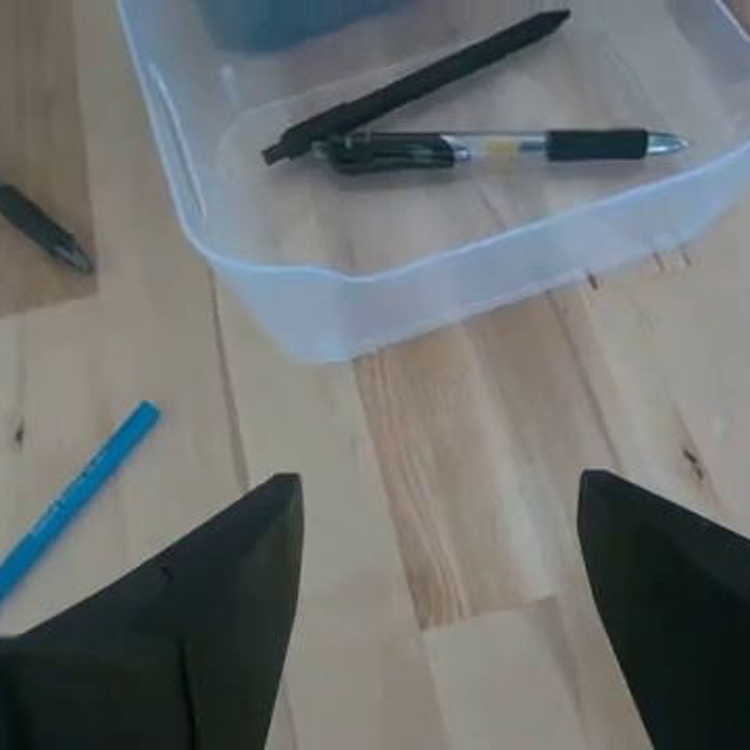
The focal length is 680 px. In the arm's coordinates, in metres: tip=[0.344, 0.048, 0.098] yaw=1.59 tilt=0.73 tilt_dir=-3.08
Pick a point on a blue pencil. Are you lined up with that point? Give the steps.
Blue pencil: pixel (46, 530)
Where the gripper would land, going straight down: (423, 568)
Error right in the picture ≈ -0.123 m
Error up in the picture ≈ 0.012 m
Picture right, in the arm's axes = (cos(yaw), sin(yaw)) = (cos(1.59), sin(1.59)) = (-0.019, 1.000)
Picture up, in the arm's axes = (-sin(yaw), cos(yaw)) = (-1.000, -0.019)
Move = error right · picture right + error up · picture up = -0.123 · (-0.019, 1.000) + 0.012 · (-1.000, -0.019) = (-0.010, -0.123) m
New position = tip + move = (0.344, 0.048) + (-0.010, -0.123) = (0.334, -0.075) m
Length of the move = √((-0.010)² + (-0.123)²) = 0.123 m
Lined up (within 0.02 m)? 0.123 ≥ 0.02, so no
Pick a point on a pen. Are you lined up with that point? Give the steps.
Pen: pixel (357, 153)
Where the gripper would land, going straight down: (423, 568)
Error right in the picture ≈ -0.021 m
Error up in the picture ≈ 0.154 m
Picture right, in the arm's axes = (cos(yaw), sin(yaw)) = (cos(1.59), sin(1.59)) = (-0.019, 1.000)
Picture up, in the arm's axes = (-sin(yaw), cos(yaw)) = (-1.000, -0.019)
Move = error right · picture right + error up · picture up = -0.021 · (-0.019, 1.000) + 0.154 · (-1.000, -0.019) = (-0.154, -0.024) m
New position = tip + move = (0.344, 0.048) + (-0.154, -0.024) = (0.190, 0.024) m
Length of the move = √((-0.154)² + (-0.024)²) = 0.156 m
Lined up (within 0.02 m)? 0.156 ≥ 0.02, so no
